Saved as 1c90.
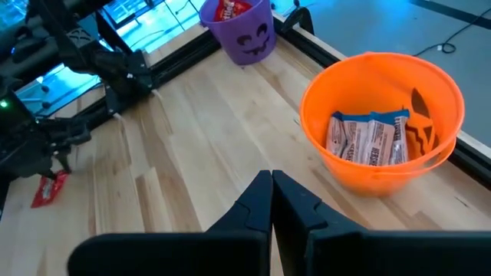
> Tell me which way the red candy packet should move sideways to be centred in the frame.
right
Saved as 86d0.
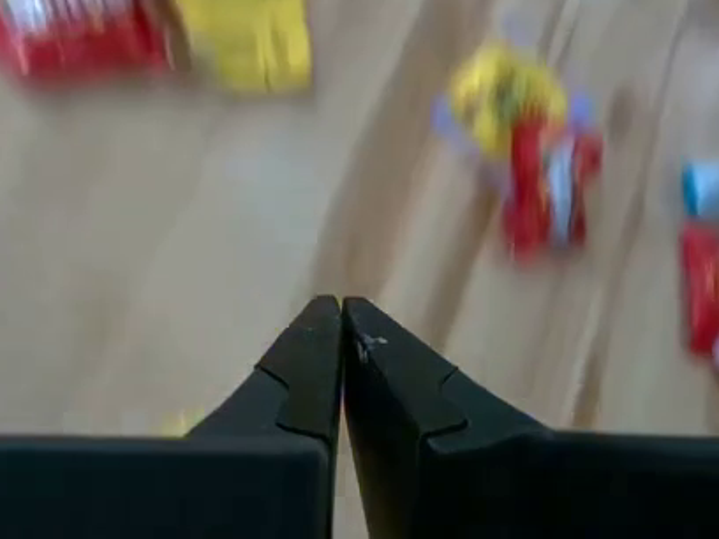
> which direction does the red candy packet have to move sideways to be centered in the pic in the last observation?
left
